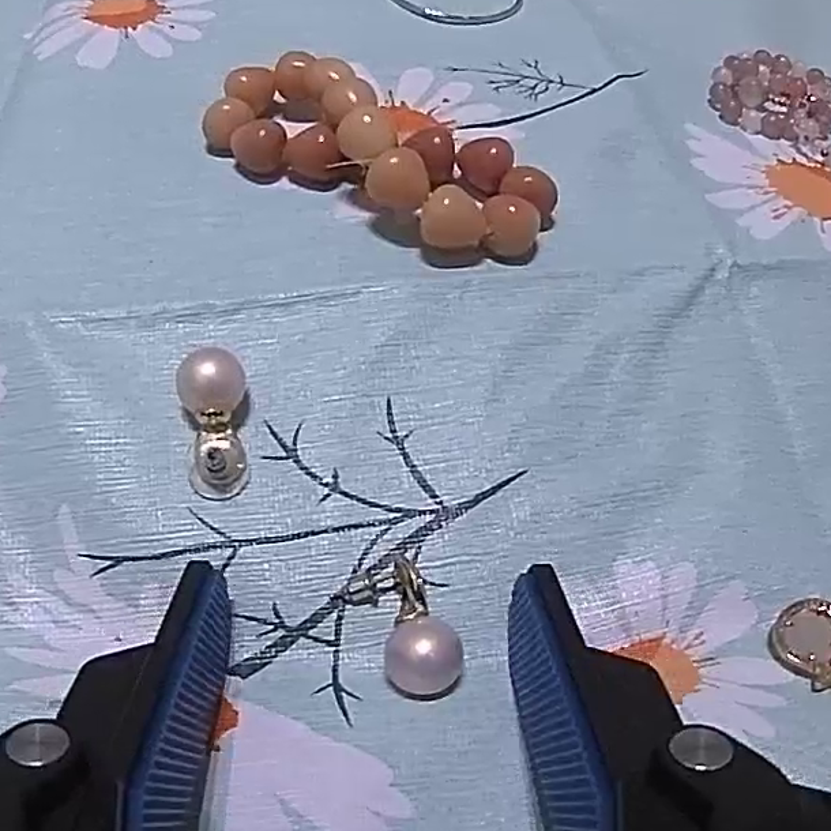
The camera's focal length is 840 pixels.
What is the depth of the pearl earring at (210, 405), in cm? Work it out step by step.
Physical size ≈ 2.5 cm
Opposite edges: (209, 346), (214, 499)
Apparent size = √((214 - 209)² + (499 - 346)²) = 153 px
Distance = focal length × physical size / apparent size = 840 × 2.5 / 153 = 13.7 cm
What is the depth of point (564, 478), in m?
0.135
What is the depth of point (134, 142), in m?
0.186
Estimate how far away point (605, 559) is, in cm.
12.5
